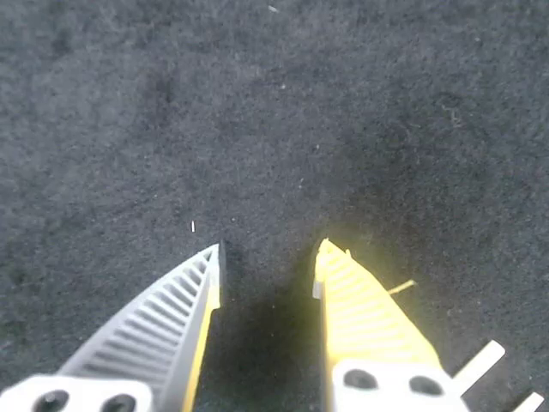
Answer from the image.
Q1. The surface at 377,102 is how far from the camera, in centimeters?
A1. About 11.9 centimeters

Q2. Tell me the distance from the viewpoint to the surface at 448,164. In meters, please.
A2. About 0.126 meters

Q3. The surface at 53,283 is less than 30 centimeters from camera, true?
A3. Yes

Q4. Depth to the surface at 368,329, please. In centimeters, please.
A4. About 8.8 centimeters

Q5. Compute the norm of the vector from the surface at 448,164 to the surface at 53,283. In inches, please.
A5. About 5.1 inches

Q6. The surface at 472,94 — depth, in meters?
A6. About 0.122 meters

